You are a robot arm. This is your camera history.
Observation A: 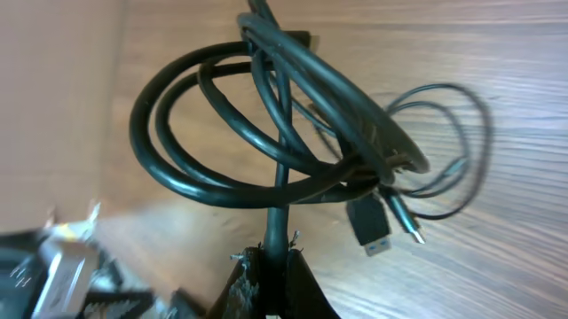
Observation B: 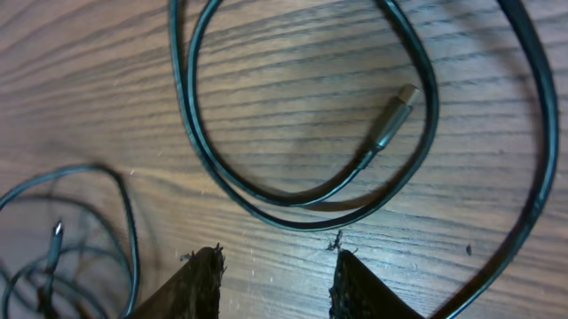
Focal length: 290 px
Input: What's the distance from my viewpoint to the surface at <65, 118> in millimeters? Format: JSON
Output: {"estimate_mm": 198}
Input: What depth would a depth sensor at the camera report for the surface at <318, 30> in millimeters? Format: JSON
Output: {"estimate_mm": 131}
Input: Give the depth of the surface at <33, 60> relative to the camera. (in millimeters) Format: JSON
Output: {"estimate_mm": 192}
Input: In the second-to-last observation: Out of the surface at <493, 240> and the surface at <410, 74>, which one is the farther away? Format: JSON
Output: {"estimate": "surface at <410, 74>"}
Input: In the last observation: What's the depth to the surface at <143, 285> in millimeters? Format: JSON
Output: {"estimate_mm": 225}
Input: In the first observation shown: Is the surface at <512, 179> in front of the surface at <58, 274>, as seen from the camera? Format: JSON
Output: {"estimate": false}
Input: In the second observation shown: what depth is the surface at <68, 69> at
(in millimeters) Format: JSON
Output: {"estimate_mm": 184}
